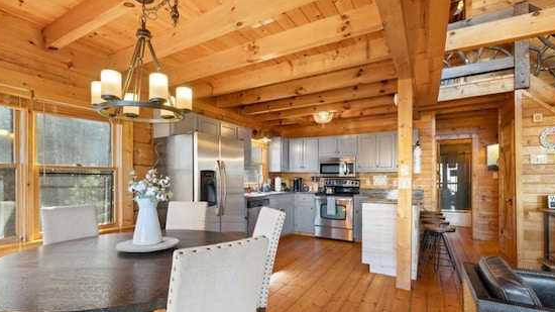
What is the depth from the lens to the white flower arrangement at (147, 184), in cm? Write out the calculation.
Edge pixels: (128, 184), (171, 184)
Actual span across the line of sight ≈ 26.5 cm
Span in pixels = 171 - 128 = 43 px
Focal length ≈ 280 px
Depth = focal length · actual span / span in pixels = 280 · 26.5 / 43 = 172.6 cm
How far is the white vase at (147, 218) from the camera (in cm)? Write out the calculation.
Edge pixels: (150, 197), (146, 246)
Actual span across the line of sight ≈ 31.1 cm
Span in pixels = √((150 - 146)² + (246 - 197)²) = 49 px
Depth = focal length · actual span / span in pixels = 280 · 31.1 / 49 = 177.7 cm
